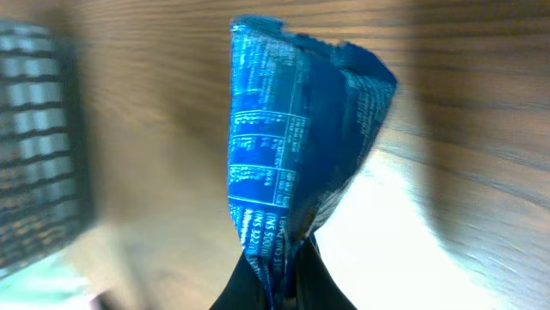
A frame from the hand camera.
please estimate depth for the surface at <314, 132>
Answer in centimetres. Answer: 6.5cm
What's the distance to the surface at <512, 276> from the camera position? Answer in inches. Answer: 5.3in
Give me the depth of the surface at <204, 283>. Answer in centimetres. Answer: 32.0cm
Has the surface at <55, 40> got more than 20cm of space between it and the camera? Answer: yes
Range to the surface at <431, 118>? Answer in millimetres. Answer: 144mm
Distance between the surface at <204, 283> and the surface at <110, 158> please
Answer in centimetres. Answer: 24.7cm
